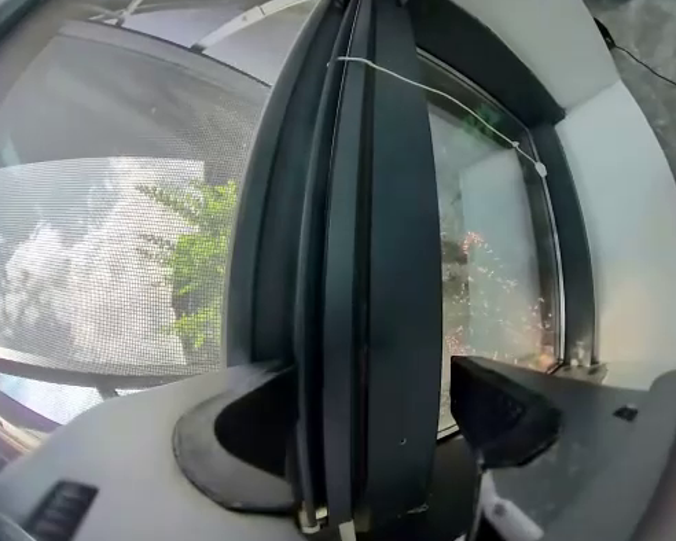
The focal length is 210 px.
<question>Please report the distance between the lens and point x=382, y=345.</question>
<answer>roughly 124 millimetres</answer>
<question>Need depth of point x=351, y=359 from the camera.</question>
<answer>roughly 120 millimetres</answer>
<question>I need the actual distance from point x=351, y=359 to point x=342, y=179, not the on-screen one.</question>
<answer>roughly 111 millimetres</answer>
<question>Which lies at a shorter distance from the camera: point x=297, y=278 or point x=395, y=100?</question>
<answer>point x=297, y=278</answer>
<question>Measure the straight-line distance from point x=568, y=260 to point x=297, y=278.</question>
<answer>roughly 662 millimetres</answer>
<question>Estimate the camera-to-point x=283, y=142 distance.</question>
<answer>roughly 127 millimetres</answer>
